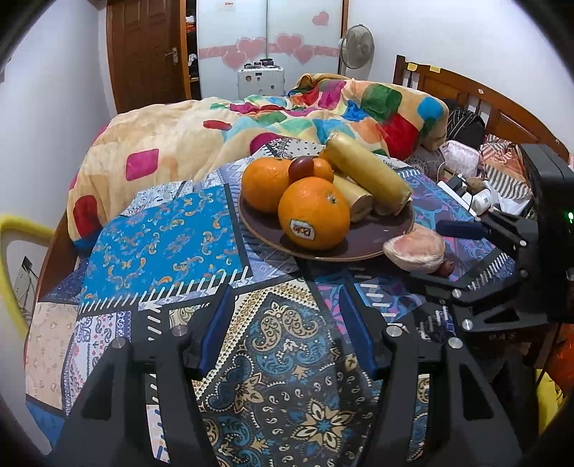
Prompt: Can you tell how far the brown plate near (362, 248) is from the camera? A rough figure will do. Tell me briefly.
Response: Depth: 7 inches.

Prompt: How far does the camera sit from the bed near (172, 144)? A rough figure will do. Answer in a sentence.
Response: It's 18 inches away.

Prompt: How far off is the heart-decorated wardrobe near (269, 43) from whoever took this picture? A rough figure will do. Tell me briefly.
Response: Close to 56 inches.

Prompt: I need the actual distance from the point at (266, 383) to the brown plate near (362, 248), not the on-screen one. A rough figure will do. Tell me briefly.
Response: Looks like 5 inches.

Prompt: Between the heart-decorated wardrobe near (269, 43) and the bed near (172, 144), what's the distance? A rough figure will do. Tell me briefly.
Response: 69 inches or so.

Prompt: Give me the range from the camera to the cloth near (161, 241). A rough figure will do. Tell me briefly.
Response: Looks like 8 inches.

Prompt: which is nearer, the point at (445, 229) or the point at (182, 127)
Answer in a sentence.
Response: The nearer one is the point at (445, 229).

